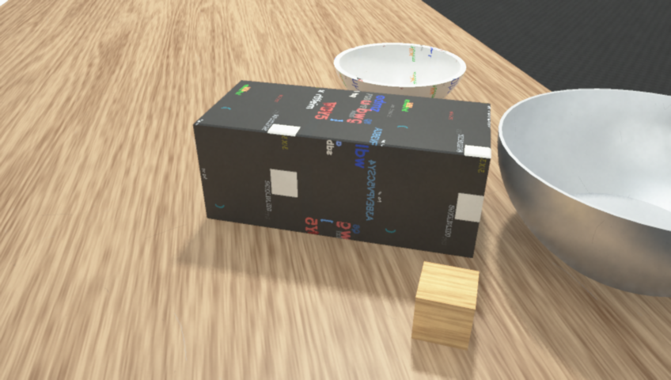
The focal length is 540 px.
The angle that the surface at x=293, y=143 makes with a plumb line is 0°.
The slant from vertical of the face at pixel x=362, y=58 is 26°.
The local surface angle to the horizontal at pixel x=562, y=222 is 77°.
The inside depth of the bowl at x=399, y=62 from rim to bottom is 34 mm.
